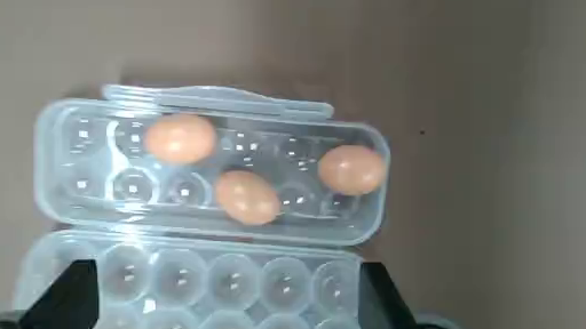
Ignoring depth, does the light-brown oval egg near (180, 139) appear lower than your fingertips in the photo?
no
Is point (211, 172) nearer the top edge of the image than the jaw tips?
yes
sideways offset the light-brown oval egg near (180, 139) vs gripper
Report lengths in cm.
5.5 centimetres to the left
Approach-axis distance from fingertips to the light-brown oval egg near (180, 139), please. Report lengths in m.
0.203 metres
